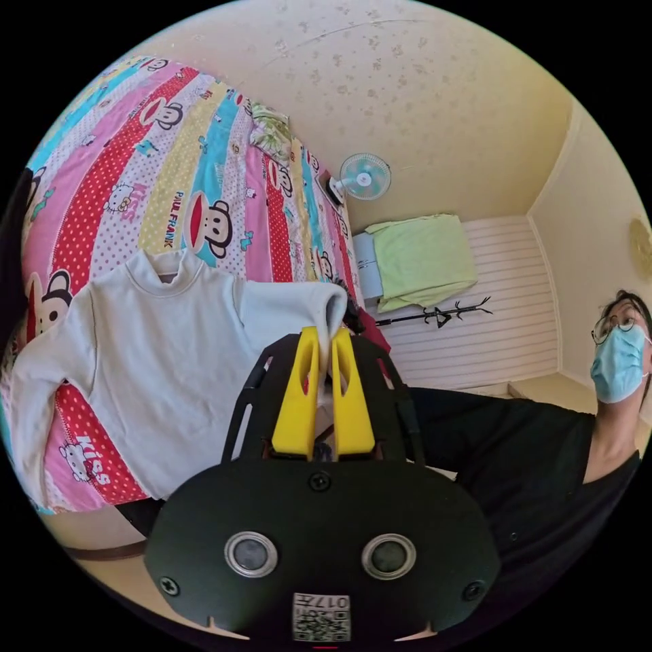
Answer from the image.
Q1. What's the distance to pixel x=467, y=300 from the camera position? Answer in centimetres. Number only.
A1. 179.4

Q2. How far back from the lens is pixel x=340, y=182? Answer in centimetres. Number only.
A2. 109.9

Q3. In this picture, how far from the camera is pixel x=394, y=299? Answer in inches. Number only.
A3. 81.1

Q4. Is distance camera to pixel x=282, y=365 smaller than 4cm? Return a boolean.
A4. False

